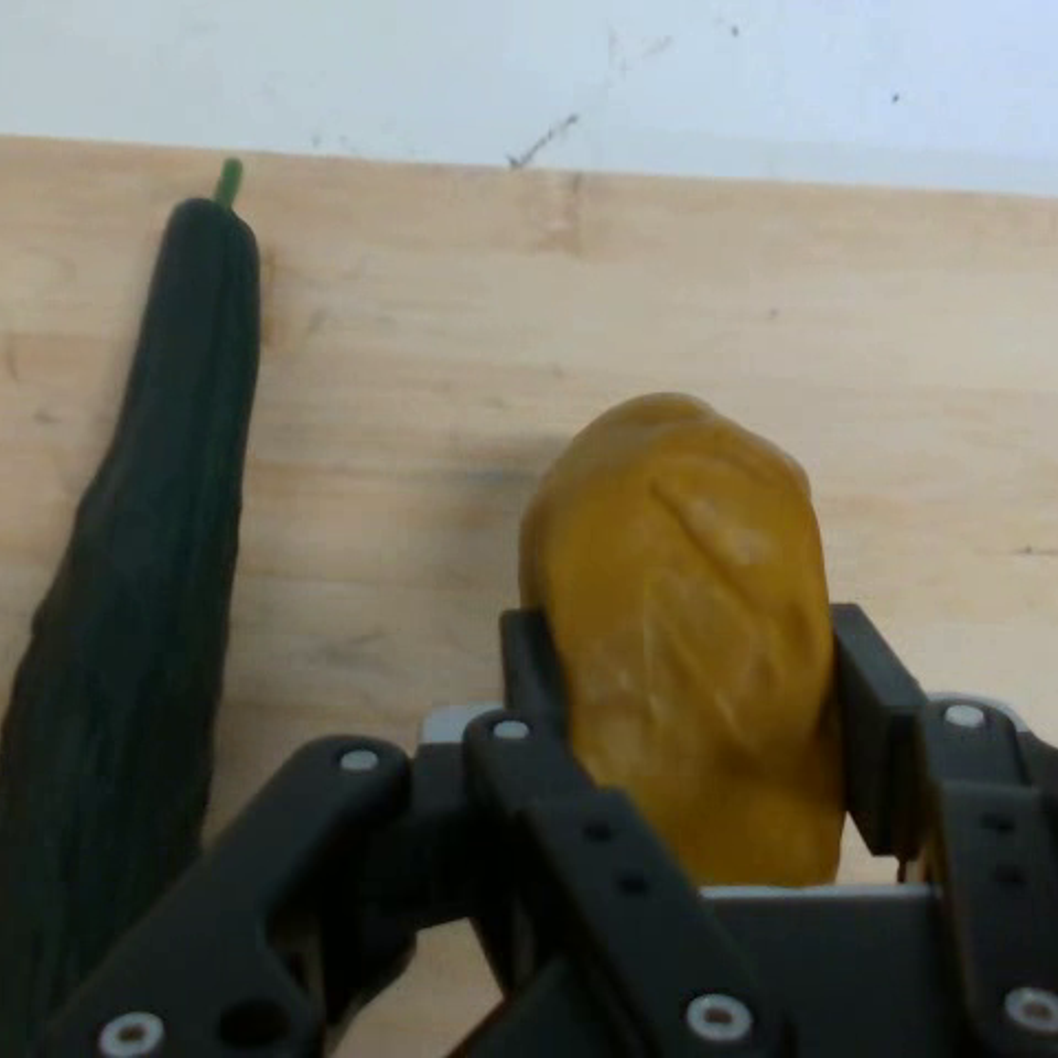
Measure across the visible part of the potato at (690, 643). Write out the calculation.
Physical size ≈ 3.7 cm
Endpoints: (559, 657), (829, 630)
Size in the image = √((829 - 559)² + (657 - 630)²) = 271 px
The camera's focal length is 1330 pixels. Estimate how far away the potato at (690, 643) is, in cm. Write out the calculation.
Depth = focal length · physical size / size in the image = 1330 · 3.7 / 271 = 18.2 cm
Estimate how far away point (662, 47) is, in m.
0.315
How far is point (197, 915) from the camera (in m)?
0.114
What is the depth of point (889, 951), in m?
0.111
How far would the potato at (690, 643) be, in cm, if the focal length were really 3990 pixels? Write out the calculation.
Depth = focal length · physical size / size in the image = 3990 · 3.7 / 271 = 54.5 cm
